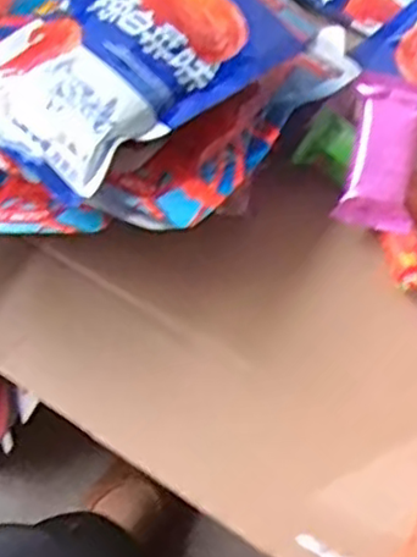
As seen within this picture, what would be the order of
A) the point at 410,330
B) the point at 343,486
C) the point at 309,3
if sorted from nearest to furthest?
the point at 343,486 → the point at 410,330 → the point at 309,3

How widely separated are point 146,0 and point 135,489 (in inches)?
22.13

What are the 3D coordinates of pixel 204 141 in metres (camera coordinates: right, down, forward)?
(-0.002, -0.076, 0.424)

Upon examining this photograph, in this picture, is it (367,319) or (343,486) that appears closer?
(343,486)

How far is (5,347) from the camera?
442mm

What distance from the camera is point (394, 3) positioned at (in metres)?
0.554

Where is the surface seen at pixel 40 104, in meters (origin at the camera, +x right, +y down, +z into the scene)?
(-0.088, -0.091, 0.407)

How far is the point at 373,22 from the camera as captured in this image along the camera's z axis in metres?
0.550

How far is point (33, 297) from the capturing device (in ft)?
1.452

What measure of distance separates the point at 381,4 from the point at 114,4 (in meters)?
0.218

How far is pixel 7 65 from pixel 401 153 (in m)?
0.226

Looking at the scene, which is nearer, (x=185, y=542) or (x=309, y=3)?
(x=309, y=3)

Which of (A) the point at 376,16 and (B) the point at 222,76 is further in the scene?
(A) the point at 376,16

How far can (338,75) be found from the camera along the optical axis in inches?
19.18

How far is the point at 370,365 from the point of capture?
1.470 feet

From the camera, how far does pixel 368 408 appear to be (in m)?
0.442

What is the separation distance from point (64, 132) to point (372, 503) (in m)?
0.246

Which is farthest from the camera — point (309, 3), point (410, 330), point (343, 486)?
point (309, 3)

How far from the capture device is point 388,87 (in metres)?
0.455

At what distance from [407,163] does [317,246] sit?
0.073 meters

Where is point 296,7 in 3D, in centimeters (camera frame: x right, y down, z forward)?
(6.1, -18.8, 52.6)

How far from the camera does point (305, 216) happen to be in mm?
461

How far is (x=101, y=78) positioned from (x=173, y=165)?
0.059 meters
